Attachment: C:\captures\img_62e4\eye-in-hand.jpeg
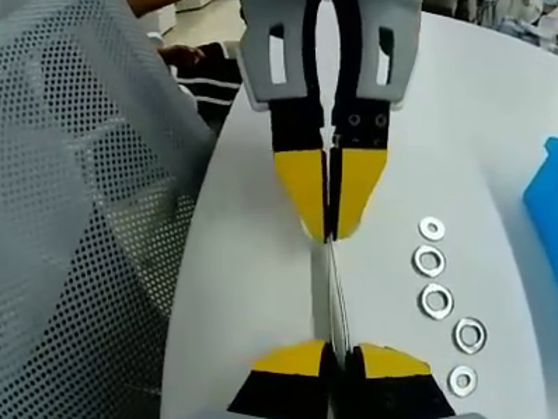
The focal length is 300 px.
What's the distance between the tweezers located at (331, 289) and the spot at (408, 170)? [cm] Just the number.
10.2
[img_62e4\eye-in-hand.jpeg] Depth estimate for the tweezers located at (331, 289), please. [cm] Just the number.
13.6
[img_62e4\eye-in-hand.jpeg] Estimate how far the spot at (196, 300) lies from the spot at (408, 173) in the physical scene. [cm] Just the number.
15.1
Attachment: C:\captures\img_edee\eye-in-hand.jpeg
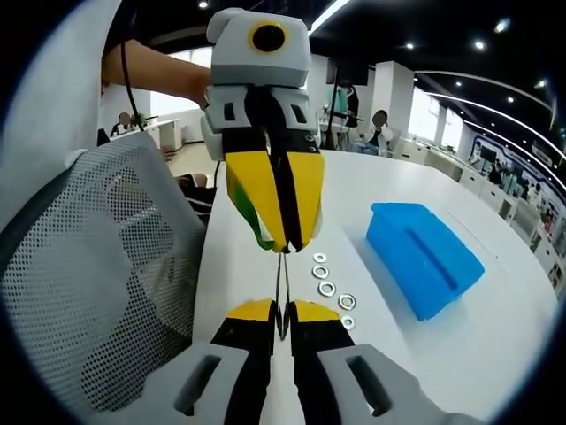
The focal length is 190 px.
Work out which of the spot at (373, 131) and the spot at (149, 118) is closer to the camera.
spot at (373, 131)
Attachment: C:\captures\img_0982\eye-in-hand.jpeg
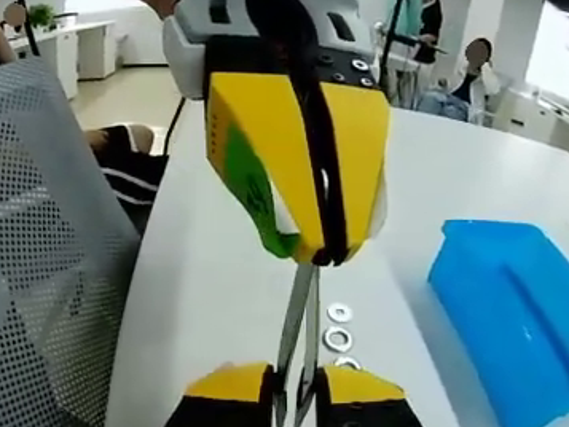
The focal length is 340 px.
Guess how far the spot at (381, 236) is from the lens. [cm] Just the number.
29.5
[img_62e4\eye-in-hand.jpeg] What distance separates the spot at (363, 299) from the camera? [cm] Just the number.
13.3
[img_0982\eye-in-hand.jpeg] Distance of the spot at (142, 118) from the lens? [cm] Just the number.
237.5
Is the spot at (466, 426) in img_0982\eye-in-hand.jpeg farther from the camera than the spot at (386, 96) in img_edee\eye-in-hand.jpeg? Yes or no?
no
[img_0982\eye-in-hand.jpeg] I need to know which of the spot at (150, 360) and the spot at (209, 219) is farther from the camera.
spot at (209, 219)
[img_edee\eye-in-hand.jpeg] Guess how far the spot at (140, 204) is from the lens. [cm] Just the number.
15.5
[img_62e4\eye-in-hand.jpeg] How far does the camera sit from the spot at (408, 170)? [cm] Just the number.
18.4
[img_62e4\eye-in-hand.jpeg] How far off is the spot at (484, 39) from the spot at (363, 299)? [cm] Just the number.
56.0
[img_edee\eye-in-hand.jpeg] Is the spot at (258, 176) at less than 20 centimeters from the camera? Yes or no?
yes
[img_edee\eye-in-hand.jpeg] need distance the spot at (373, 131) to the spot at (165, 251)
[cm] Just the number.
250.4
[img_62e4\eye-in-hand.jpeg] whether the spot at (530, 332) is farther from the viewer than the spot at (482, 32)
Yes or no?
no
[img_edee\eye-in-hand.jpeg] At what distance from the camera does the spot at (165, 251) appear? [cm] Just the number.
17.9
